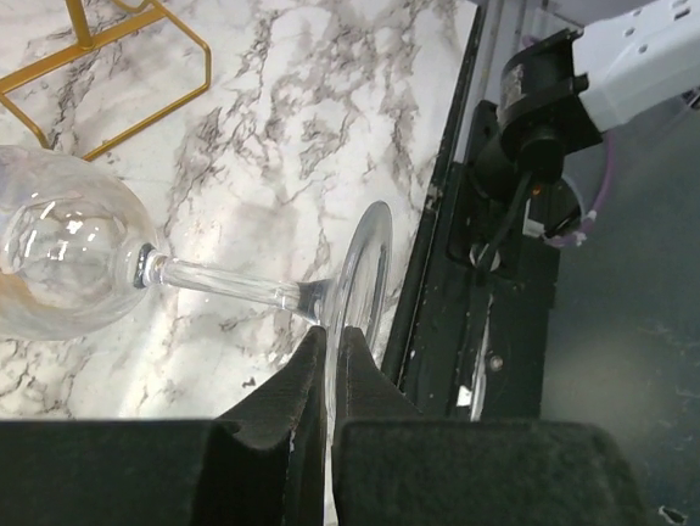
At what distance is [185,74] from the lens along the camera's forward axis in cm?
44.4

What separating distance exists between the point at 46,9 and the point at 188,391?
1.201ft

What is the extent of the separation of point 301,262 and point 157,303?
0.116 metres

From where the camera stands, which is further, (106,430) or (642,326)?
(642,326)

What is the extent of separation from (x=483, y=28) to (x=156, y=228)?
0.448 meters

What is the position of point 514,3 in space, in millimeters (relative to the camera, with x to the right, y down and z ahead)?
(208, -329, 606)

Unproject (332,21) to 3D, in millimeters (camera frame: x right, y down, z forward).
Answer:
(-18, -259, 518)

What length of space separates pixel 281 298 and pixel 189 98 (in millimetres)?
343

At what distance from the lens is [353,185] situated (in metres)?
0.442

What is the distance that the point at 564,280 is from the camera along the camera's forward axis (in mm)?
456

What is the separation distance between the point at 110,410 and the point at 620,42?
42.1 centimetres

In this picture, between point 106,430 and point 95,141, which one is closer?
point 106,430

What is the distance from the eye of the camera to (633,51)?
11.92 inches

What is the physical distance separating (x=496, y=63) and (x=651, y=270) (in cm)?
28.8

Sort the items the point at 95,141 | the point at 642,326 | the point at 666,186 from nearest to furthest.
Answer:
the point at 95,141 < the point at 642,326 < the point at 666,186

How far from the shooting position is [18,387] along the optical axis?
0.314 meters

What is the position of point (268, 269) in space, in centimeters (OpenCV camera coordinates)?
(-6.6, 0.6, 38.9)

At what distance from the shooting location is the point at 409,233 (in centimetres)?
43.7

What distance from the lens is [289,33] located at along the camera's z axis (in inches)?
19.49

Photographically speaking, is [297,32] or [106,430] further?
[297,32]

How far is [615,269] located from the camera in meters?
0.478

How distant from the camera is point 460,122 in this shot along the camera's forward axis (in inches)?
19.95

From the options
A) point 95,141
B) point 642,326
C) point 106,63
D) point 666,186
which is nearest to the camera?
point 95,141
